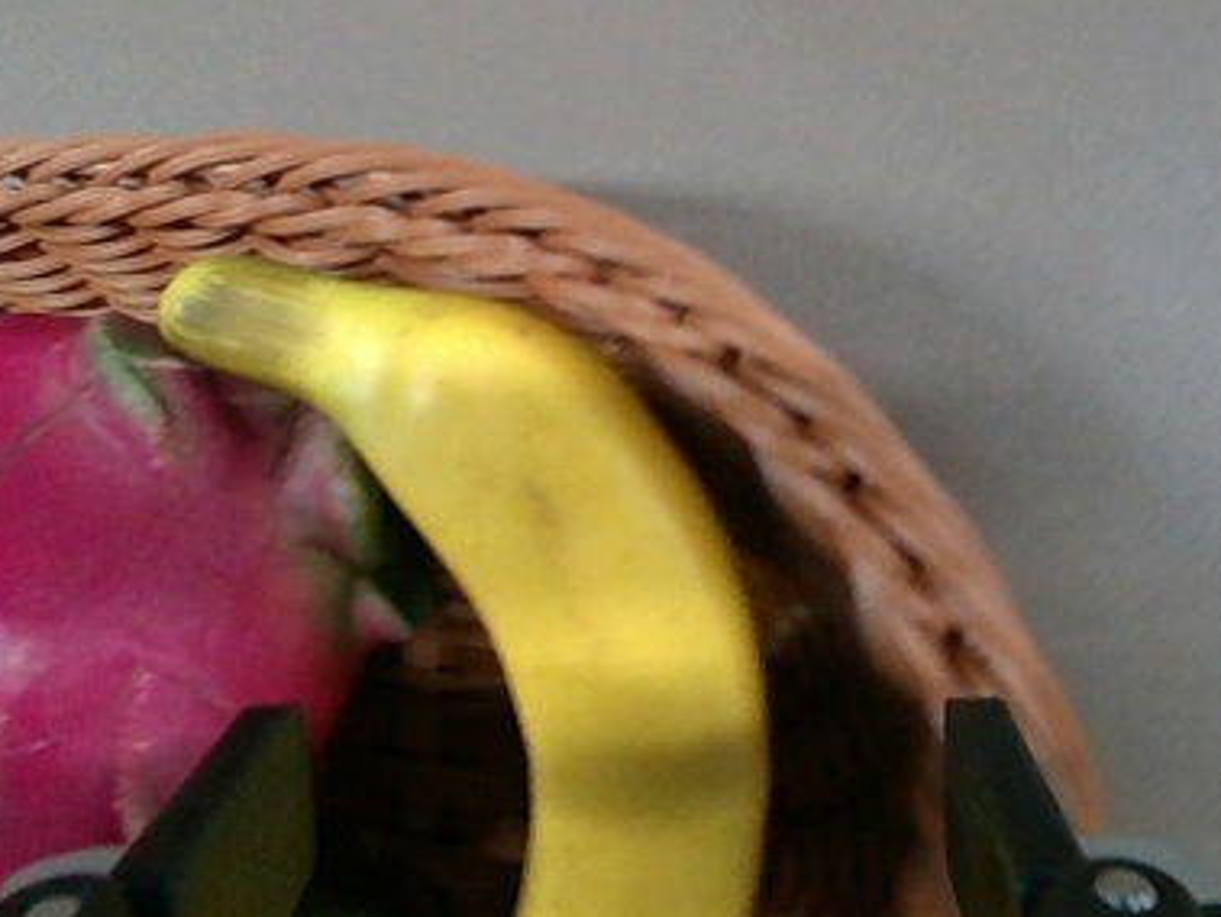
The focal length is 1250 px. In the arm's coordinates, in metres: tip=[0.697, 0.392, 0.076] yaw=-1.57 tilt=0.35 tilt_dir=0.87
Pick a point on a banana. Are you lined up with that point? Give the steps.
Banana: pixel (589, 634)
Spot straight below the gripper: (656, 717)
Gap right in the image ≈ -0.009 m
Gap up in the image ≈ 0.012 m
Image right, in the arm's axes = (cos(yaw), sin(yaw)) = (cos(-1.57), sin(-1.57)) = (0.001, -1.000)
Image up, in the arm's axes = (-sin(yaw), cos(yaw)) = (1.000, 0.001)
Move = gap right × image right + gap up × image up = -0.009 × (0.001, -1.000) + 0.012 × (1.000, 0.001) = (0.012, 0.009) m
Goal = tip + move = (0.697, 0.392) + (0.012, 0.009) = (0.709, 0.401) m
Length of the move = √(0.012² + 0.009²) = 0.015 m
Lined up (within 0.02 m)? 0.015 < 0.02, so yes
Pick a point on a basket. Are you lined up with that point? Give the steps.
Basket: pixel (734, 395)
Spot straight below the gripper: (656, 717)
Gap right in the image ≈ 0.012 m
Gap up in the image ≈ 0.046 m
Image right, in the arm's axes = (cos(yaw), sin(yaw)) = (cos(-1.57), sin(-1.57)) = (0.001, -1.000)
Image up, in the arm's axes = (-sin(yaw), cos(yaw)) = (1.000, 0.001)
Move = gap right × image right + gap up × image up = 0.012 × (0.001, -1.000) + 0.046 × (1.000, 0.001) = (0.046, -0.012) m
Goal = tip + move = (0.697, 0.392) + (0.046, -0.012) = (0.743, 0.380) m
Length of the move = √(0.046² + (-0.012)²) = 0.048 m
Lined up (within 0.02 m)? 0.048 ≥ 0.02, so no
